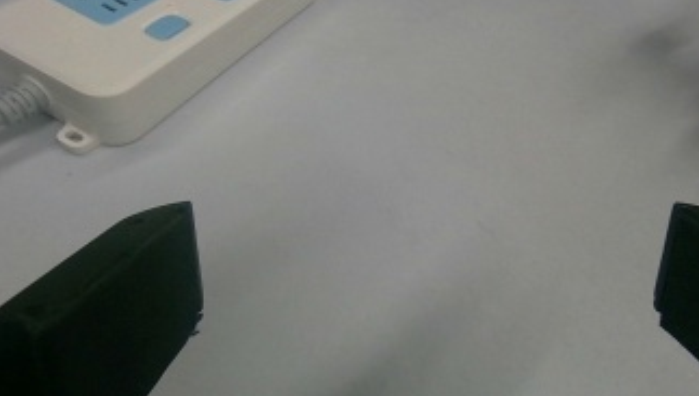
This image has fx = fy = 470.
nearest pick (point (587, 384), the power strip at (148, 18)) - Point (587, 384)
point (358, 340) depth (from camera) - 7 inches
depth of point (81, 215) - 7 inches
